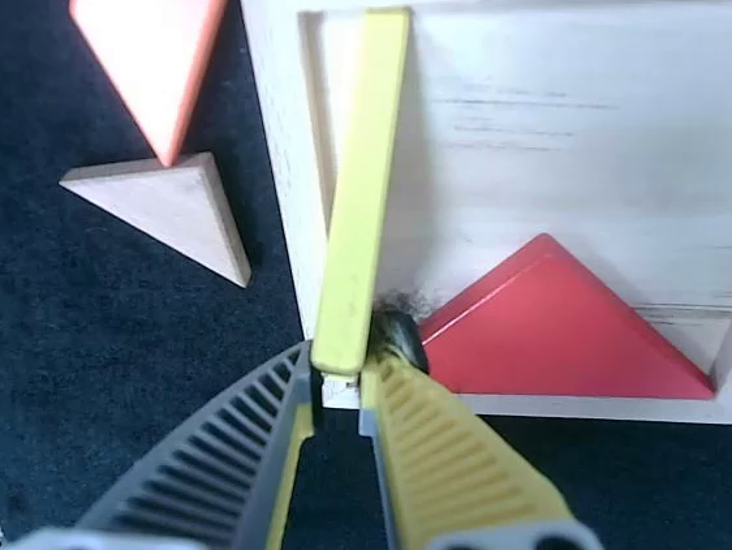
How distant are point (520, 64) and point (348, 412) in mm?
111

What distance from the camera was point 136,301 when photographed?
16.2 centimetres

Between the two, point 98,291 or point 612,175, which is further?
point 98,291

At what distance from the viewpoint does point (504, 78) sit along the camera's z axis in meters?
0.117

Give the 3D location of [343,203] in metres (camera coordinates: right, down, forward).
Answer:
(-0.004, -0.014, 0.116)

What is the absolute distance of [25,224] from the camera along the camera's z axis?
0.149 meters

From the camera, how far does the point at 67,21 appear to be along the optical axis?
117 millimetres

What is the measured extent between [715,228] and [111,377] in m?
0.170

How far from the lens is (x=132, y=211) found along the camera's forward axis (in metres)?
0.139

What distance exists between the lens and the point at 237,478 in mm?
89

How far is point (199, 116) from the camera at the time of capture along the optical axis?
0.130 m

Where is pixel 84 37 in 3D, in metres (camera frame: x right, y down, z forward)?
(-0.058, -0.049, 0.121)

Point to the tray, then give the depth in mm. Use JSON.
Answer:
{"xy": [274, 160], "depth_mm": 131}

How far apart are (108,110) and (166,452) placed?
7.6 cm

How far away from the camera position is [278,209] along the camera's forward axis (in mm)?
140

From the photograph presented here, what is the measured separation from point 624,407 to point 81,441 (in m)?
0.177

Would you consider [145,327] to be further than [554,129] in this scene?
Yes

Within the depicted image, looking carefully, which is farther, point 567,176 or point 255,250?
point 255,250
